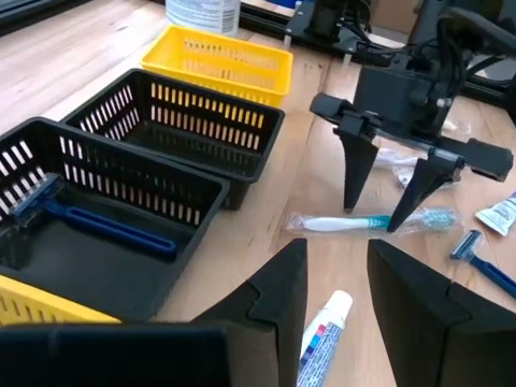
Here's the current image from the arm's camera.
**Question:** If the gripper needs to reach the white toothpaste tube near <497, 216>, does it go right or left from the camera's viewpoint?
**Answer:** Right.

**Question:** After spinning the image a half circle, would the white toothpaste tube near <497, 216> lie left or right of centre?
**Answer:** Left.

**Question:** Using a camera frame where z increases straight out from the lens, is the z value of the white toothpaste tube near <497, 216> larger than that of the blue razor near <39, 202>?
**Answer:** Yes.

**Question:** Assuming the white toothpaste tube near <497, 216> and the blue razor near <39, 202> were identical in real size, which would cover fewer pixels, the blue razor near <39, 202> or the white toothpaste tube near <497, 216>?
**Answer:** The white toothpaste tube.

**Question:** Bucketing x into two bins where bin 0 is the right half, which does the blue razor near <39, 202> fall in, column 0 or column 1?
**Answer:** Column 1.

